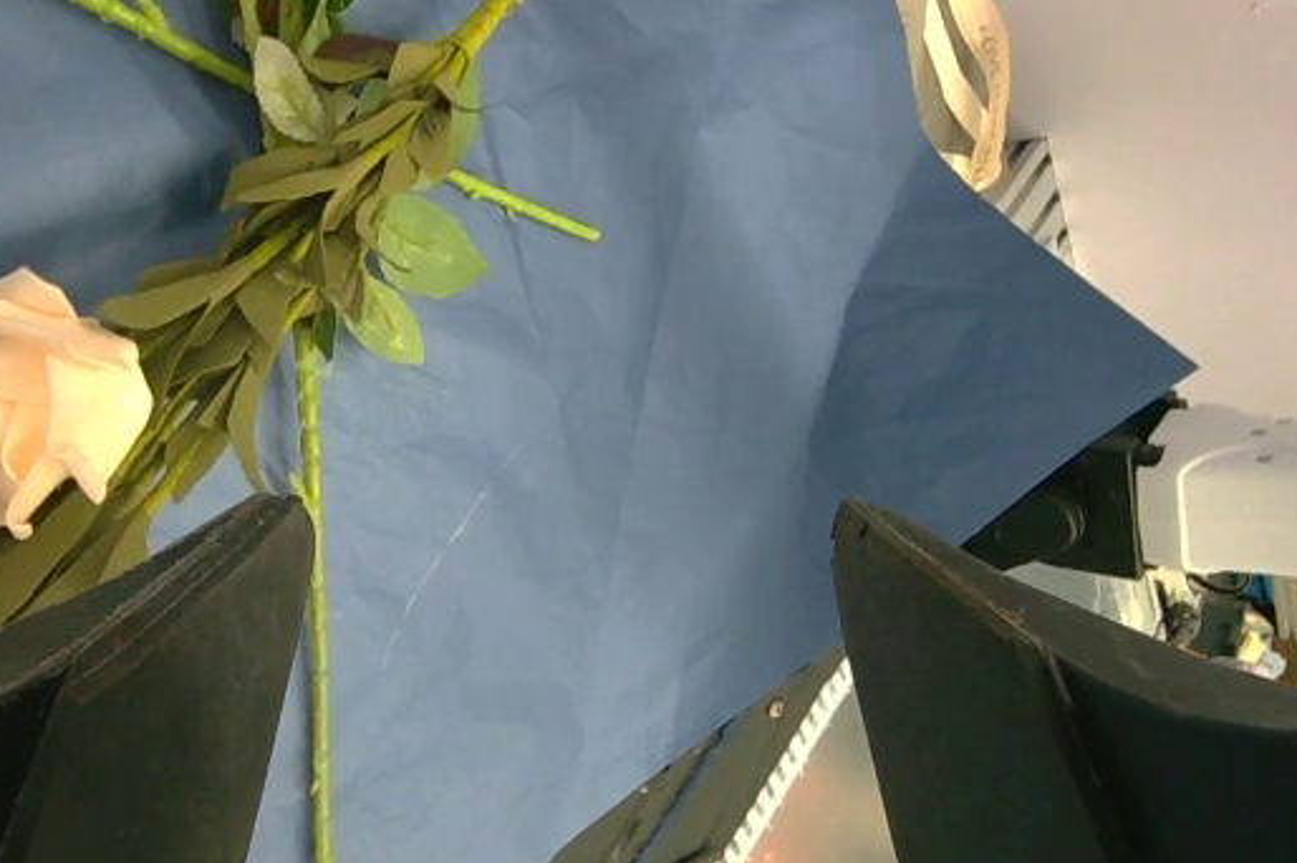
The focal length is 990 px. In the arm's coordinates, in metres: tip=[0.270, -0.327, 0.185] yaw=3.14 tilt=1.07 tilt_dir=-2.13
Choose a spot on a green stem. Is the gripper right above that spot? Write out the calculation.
Green stem: pixel (311, 402)
Going straight down, the gripper lands at: (254, 457)
Gap right in the image ≈ 0.042 m
Gap up in the image ≈ 0.009 m
Image right, in the arm's axes = (cos(yaw), sin(yaw)) = (cos(3.14), sin(3.14)) = (-1.000, 0.002)
Image up, in the arm's axes = (-sin(yaw), cos(yaw)) = (-0.002, -1.000)
Move = gap right × image right + gap up × image up = 0.042 × (-1.000, 0.002) + 0.009 × (-0.002, -1.000) = (-0.042, -0.009) m
New position = tip + move = (0.270, -0.327) + (-0.042, -0.009) = (0.228, -0.336) m
Distance to move = √((-0.042)² + (-0.009)²) = 0.043 m
Lined up (within 0.02 m)? 0.043 ≥ 0.02, so no
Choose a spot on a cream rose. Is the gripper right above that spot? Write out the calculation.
Cream rose: pixel (29, 397)
Going straight down, the gripper lands at: (254, 457)
Gap right in the image ≈ -0.051 m
Gap up in the image ≈ 0.016 m
Image right, in the arm's axes = (cos(yaw), sin(yaw)) = (cos(3.14), sin(3.14)) = (-1.000, 0.002)
Image up, in the arm's axes = (-sin(yaw), cos(yaw)) = (-0.002, -1.000)
Move = gap right × image right + gap up × image up = -0.051 × (-1.000, 0.002) + 0.016 × (-0.002, -1.000) = (0.051, -0.016) m
New position = tip + move = (0.270, -0.327) + (0.051, -0.016) = (0.321, -0.343) m
Distance to move = √(0.051² + (-0.016)²) = 0.053 m
Lined up (within 0.02 m)? 0.053 ≥ 0.02, so no
